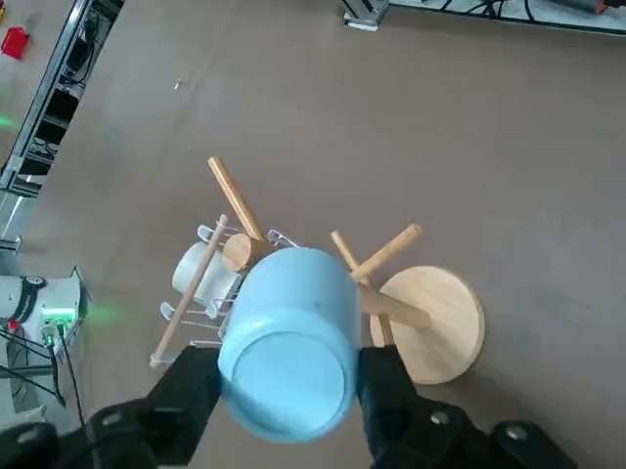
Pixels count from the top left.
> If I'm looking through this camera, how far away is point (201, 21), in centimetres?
104.4 cm
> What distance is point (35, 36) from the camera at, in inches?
89.9 in
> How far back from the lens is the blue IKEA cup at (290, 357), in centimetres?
12.2 cm
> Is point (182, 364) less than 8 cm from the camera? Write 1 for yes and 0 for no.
0
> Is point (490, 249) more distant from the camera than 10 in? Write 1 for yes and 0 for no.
1
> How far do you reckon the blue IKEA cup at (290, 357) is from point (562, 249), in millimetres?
422 mm
